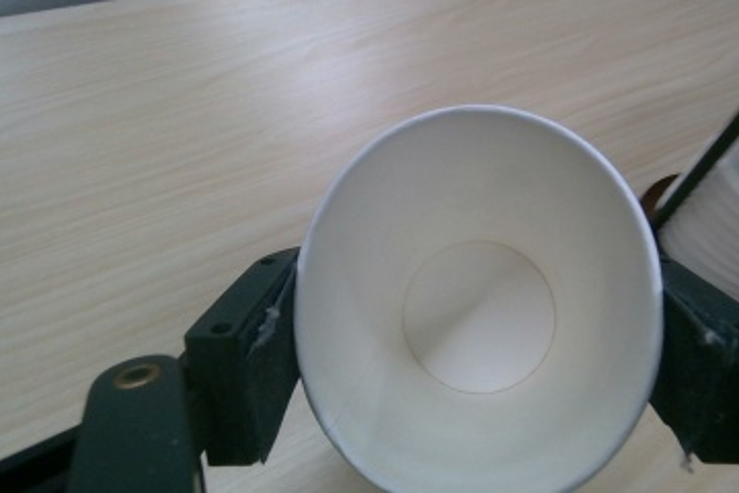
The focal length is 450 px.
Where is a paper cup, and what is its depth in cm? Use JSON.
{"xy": [479, 309], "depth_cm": 12.0}
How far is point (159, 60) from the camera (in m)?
0.267
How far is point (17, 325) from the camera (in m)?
0.171
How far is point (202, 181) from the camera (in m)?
0.219
